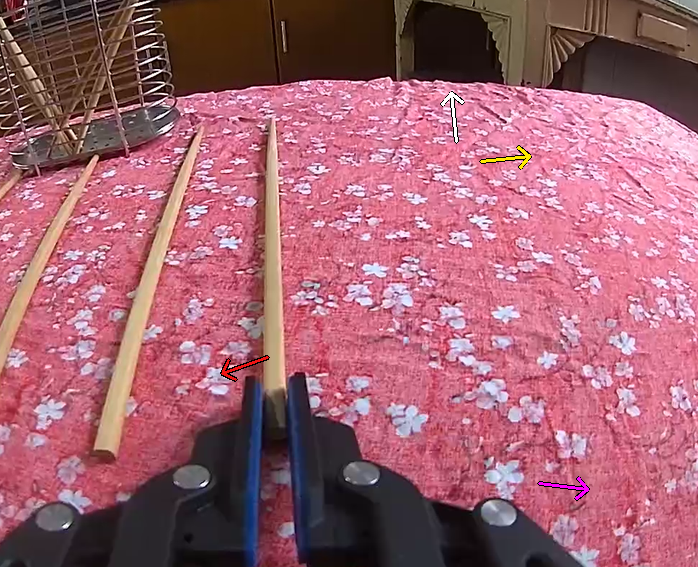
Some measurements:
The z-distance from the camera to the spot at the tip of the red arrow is 5 inches.
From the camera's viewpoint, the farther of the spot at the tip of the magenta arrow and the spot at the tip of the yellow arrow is the spot at the tip of the yellow arrow.
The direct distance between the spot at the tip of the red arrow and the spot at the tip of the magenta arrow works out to 5 inches.
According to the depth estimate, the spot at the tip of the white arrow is 16 inches from the camera.
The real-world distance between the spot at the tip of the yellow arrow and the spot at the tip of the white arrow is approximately 6 inches.
